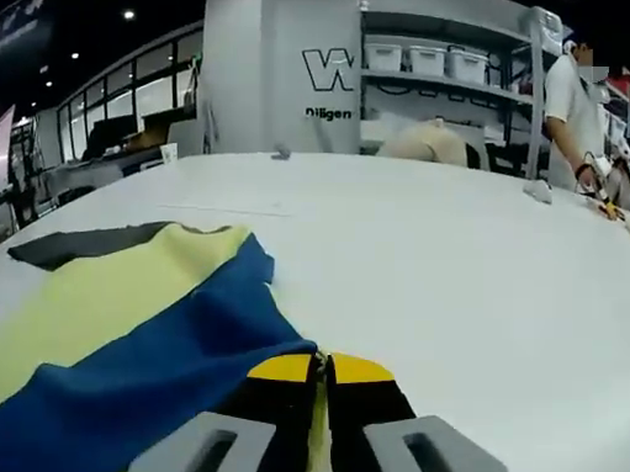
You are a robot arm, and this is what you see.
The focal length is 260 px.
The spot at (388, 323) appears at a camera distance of 18.7 cm.
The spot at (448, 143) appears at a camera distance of 112.1 cm.
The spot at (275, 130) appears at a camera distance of 264.0 cm.
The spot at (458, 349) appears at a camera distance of 15.6 cm.
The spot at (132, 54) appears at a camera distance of 280.4 cm.
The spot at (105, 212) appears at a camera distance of 42.8 cm.
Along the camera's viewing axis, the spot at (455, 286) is 22.3 cm out.
